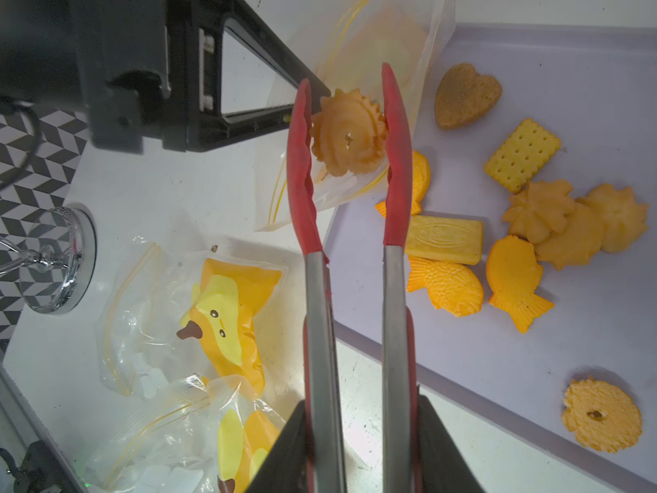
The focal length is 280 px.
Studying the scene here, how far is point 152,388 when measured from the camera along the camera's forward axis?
0.312 metres

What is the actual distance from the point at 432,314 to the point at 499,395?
68 mm

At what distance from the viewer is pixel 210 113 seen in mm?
134

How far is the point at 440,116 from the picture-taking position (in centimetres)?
23.4

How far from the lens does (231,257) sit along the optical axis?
0.303m

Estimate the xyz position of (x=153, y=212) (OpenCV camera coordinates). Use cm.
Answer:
(-22.8, -4.1, 36.9)

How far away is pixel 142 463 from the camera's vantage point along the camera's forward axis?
0.989 feet

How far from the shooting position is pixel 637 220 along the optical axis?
175 mm

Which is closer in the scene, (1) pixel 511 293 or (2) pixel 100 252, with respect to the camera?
(1) pixel 511 293

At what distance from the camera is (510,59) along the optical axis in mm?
230

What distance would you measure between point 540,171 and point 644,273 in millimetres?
90

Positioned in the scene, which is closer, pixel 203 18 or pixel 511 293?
pixel 203 18

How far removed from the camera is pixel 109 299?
1.224ft

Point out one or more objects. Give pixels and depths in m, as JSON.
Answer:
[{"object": "tray", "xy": [614, 85], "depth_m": 0.199}]

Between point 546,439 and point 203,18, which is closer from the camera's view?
point 203,18

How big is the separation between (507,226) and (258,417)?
0.821 ft

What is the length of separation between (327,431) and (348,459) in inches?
7.56

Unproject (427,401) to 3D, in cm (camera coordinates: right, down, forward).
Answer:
(3.2, 4.6, 8.6)
